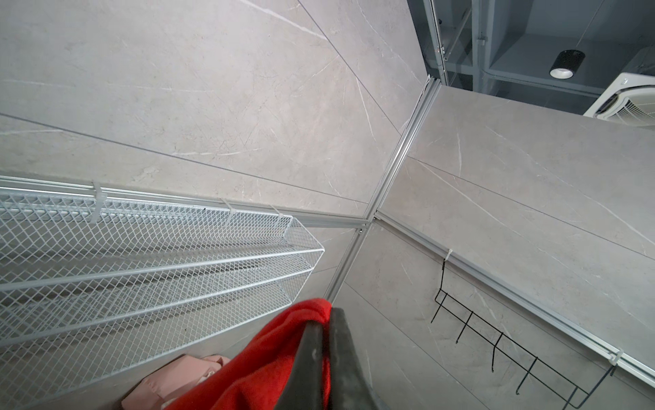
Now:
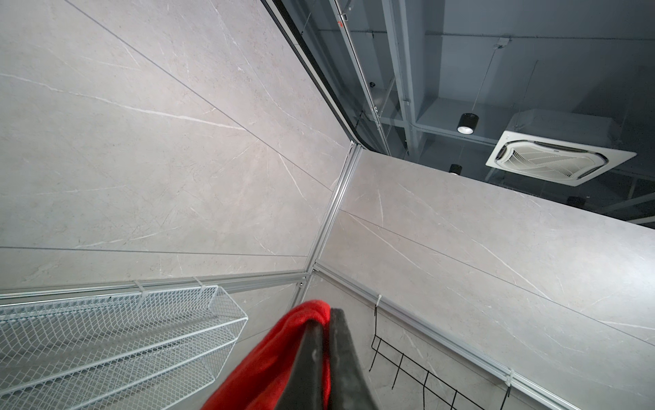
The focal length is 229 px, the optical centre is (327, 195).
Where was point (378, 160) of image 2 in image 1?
[461, 98]
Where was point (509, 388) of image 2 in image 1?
[612, 368]
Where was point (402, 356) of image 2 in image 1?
[471, 313]
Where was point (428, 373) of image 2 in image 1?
[501, 335]
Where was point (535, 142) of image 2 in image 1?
out of view
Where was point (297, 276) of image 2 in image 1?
[358, 221]
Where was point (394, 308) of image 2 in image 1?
[466, 265]
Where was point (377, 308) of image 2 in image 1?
[445, 262]
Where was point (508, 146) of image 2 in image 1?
[621, 94]
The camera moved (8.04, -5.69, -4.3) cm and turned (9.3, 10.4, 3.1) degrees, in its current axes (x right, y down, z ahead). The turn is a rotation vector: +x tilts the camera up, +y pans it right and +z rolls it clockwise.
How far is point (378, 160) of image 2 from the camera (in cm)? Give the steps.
Same point in image 1: (461, 98)
Lens distortion: small, but non-square pixels can throw off triangulation
Depth by eye ≈ 89.1 cm
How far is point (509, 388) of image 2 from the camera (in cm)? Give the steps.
Same point in image 1: (612, 368)
Lens distortion: small, but non-square pixels can throw off triangulation
Depth by eye ≈ 58.2 cm
